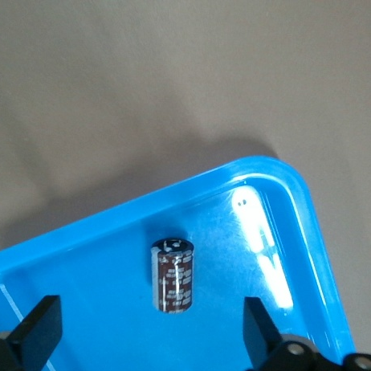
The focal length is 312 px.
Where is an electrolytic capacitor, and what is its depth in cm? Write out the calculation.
Location: (171, 276)
Endpoints: (172, 238), (172, 313)
Size in pixels = 313 − 238 = 75 px
Physical size ≈ 5.2 cm
Depth = focal length × physical size / size in pixels = 312 × 5.2 / 75 = 21.6 cm
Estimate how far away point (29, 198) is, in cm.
22.9
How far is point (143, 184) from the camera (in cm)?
22.5
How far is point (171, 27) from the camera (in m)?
0.199
